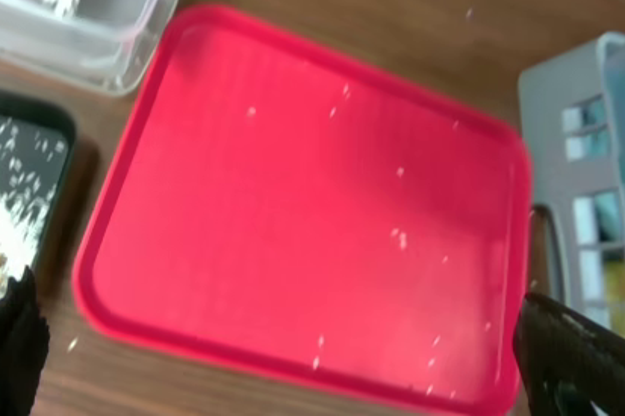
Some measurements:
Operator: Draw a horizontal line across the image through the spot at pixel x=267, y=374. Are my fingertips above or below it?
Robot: above
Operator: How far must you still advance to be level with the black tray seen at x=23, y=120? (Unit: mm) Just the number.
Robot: 289
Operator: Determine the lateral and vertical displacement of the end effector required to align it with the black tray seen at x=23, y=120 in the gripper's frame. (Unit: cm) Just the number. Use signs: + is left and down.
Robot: (+20.7, +8.2)
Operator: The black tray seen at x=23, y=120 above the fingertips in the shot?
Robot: yes
